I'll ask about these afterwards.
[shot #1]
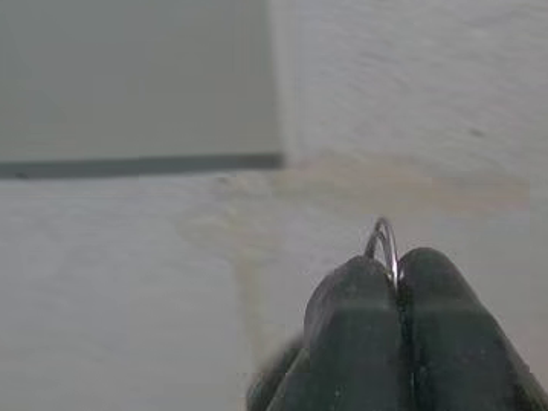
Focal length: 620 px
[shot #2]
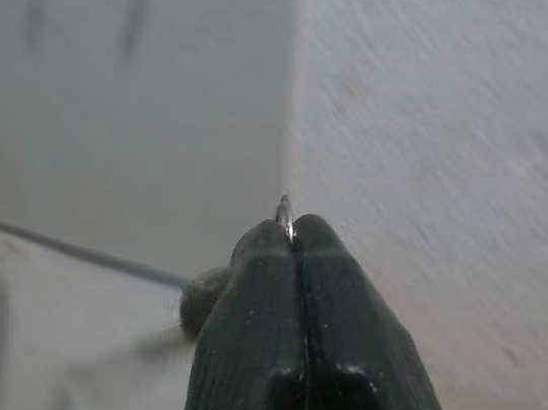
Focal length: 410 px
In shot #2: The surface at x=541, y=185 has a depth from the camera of 13cm.
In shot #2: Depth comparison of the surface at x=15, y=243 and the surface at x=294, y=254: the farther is the surface at x=15, y=243.
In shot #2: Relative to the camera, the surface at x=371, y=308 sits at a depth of 6cm.
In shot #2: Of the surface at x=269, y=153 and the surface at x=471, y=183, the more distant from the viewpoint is the surface at x=269, y=153.
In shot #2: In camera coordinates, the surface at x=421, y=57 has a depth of 13cm.
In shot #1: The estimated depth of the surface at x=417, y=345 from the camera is 7cm.
